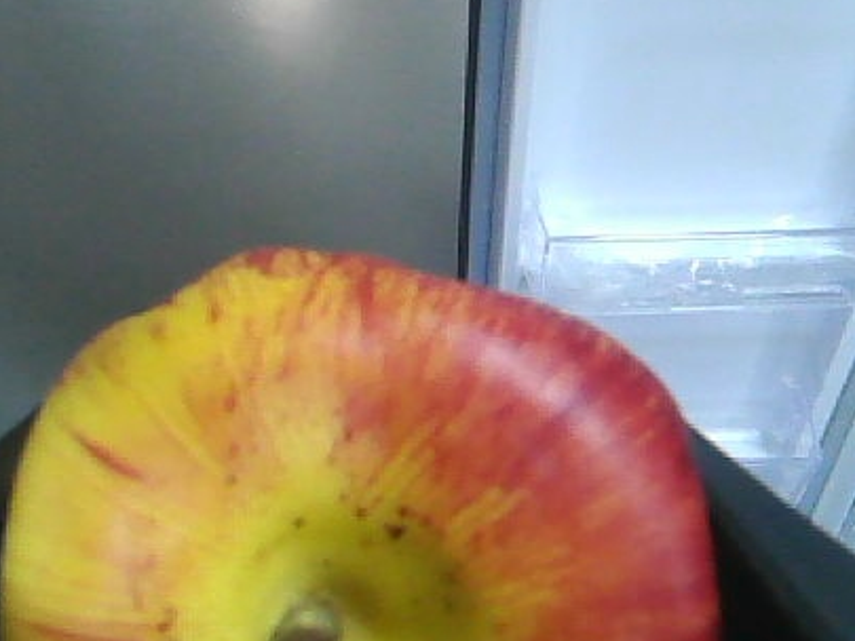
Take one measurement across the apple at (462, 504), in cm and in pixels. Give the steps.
Real span ≈ 5.8 cm
Edge pixels: (11, 504), (706, 504)
Span in the image = 706 - 11 = 695 px
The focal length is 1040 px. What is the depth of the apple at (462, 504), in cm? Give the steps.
Distance from the camera = focal length * real span / span in the image = 1040 * 5.8 / 695 = 8.7 cm
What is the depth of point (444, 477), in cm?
8.7
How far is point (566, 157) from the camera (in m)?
0.797
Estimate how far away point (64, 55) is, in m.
2.437
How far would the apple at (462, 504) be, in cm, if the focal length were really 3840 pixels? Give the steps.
Distance from the camera = focal length * real span / span in the image = 3840 * 5.8 / 695 = 32.0 cm
